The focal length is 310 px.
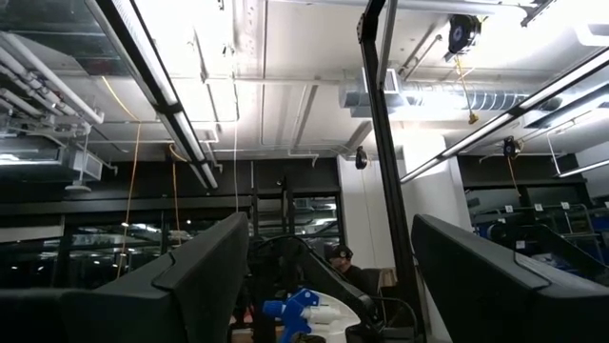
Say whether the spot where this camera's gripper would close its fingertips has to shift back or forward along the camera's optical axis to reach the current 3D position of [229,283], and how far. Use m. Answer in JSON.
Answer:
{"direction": "back", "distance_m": 0.024}

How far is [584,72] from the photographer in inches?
80.78

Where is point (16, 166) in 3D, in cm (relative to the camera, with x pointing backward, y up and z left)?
(-375.2, 10.1, 356.0)

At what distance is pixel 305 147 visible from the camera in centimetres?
494.0

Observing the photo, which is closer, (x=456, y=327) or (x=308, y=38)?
(x=456, y=327)

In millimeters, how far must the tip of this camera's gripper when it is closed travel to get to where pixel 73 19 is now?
2251

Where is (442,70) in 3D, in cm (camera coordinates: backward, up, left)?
(-317.4, 107.9, -140.1)

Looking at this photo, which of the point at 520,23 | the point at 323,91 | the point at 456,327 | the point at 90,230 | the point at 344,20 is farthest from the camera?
the point at 90,230

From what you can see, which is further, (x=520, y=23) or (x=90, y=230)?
(x=90, y=230)

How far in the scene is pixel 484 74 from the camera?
3232 millimetres

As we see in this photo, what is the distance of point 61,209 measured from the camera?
4.358 meters

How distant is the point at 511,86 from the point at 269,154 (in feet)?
11.058

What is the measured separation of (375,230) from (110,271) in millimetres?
3804

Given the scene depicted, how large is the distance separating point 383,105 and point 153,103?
186.2 cm

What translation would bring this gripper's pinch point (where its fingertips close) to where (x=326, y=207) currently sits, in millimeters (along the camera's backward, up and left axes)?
(-4988, -520, -325)

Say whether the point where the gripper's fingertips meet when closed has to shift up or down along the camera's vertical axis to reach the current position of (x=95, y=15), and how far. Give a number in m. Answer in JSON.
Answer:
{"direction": "up", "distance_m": 0.752}

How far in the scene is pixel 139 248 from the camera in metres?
4.359

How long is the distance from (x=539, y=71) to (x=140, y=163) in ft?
17.578

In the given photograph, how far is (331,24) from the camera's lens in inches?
102.59

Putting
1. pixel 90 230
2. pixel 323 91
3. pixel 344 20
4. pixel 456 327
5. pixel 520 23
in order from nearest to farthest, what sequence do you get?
pixel 456 327 → pixel 520 23 → pixel 344 20 → pixel 323 91 → pixel 90 230

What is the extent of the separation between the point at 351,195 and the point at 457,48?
9.398 ft

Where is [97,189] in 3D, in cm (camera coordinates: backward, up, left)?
(-453.7, -21.7, 309.9)

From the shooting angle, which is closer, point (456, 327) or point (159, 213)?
point (456, 327)

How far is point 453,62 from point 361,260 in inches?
115.43

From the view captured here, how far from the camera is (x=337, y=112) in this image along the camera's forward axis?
13.114ft

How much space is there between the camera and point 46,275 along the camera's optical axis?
4.076 meters

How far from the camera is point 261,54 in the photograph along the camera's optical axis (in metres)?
2.933
